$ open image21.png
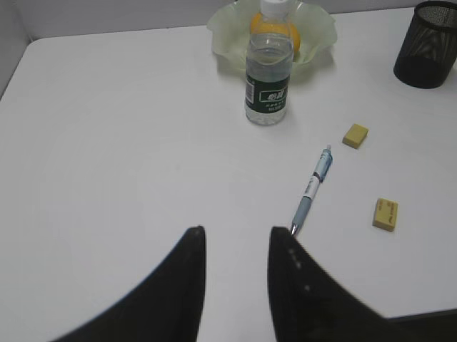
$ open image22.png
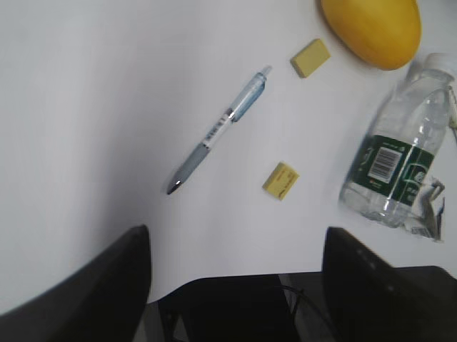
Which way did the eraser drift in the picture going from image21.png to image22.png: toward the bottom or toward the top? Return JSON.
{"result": "toward the top"}
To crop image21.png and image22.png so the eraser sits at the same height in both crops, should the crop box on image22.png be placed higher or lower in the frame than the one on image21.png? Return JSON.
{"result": "higher"}
